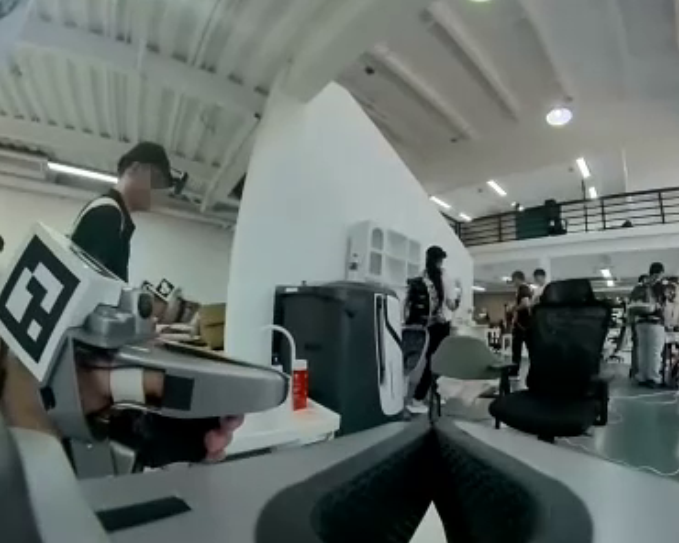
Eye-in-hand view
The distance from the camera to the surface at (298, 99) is 73.7 inches.
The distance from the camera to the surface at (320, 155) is 110.4 inches.
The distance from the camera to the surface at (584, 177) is 193.8 inches.
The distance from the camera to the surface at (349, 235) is 118.6 inches.
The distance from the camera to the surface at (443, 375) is 59.5 inches.
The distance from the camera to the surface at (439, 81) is 191.2 inches.
